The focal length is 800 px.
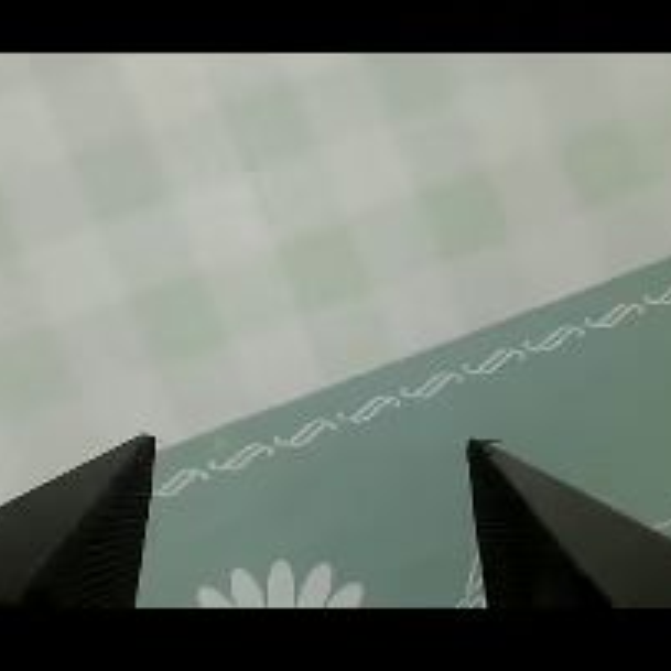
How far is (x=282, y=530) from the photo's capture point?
1.287 ft

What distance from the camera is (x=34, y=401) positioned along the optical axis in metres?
0.380

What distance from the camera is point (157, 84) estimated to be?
391 mm

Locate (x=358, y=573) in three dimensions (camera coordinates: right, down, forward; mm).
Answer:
(12, 119, 396)

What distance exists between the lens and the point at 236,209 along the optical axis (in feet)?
1.290

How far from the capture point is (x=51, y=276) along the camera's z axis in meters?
0.382

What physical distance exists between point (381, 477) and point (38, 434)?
16.9cm

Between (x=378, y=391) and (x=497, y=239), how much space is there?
0.099 m

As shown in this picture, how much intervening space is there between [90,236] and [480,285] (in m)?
0.195

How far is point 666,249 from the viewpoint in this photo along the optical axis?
419 millimetres

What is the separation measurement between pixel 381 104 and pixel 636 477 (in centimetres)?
23.2

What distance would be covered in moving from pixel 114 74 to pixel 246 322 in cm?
13.8

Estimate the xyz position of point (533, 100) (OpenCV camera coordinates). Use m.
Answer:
(0.103, -0.122, 0.414)

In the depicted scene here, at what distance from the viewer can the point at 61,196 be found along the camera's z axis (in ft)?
1.258

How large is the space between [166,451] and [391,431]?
0.112 m

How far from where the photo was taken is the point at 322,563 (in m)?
0.394

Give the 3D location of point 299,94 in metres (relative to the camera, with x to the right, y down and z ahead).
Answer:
(-0.018, -0.121, 0.399)

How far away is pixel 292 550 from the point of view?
393mm
